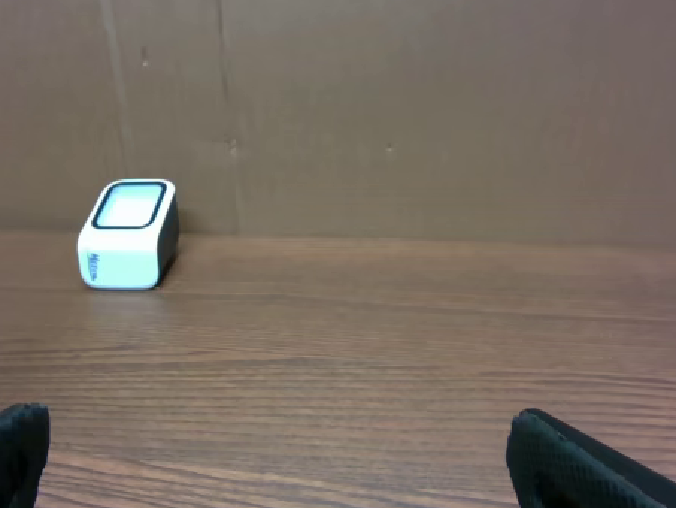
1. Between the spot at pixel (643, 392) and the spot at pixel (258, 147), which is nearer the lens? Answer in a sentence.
It's the spot at pixel (643, 392).
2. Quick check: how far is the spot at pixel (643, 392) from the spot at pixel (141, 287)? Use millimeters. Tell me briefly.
Somewhere around 460 mm.
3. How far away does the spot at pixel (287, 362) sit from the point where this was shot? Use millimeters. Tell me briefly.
Around 404 mm.
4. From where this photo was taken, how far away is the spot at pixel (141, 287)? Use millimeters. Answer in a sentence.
The camera is 504 mm from the spot at pixel (141, 287).
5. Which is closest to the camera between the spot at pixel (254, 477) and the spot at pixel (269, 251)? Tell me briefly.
Looks like the spot at pixel (254, 477).
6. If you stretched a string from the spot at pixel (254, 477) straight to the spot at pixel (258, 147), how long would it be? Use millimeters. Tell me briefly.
Best guess: 408 mm.
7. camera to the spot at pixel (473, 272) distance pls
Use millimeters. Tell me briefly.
Estimated at 557 mm.
